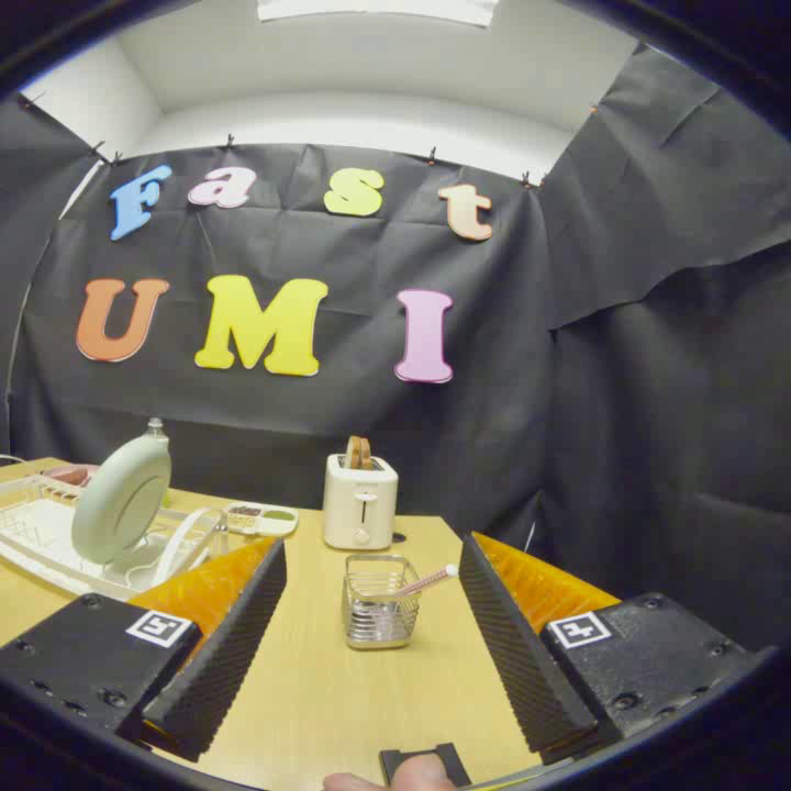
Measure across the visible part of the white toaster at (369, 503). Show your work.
Actual size ~ 12.3 cm
Endpoints: (324, 500), (395, 505)
Apparent size = sqrt((395 - 324)**2 + (505 - 500)**2) = 71 px
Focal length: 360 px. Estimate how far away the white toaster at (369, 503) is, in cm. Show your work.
Distance from the camera = focal length * actual size / apparent size = 360 * 12.3 / 71 = 62.4 cm
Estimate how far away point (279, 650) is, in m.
0.266
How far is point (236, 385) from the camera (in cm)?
88.1
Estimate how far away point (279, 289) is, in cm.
90.9
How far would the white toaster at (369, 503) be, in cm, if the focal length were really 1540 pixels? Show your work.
Distance from the camera = focal length * actual size / apparent size = 1540 * 12.3 / 71 = 266.8 cm
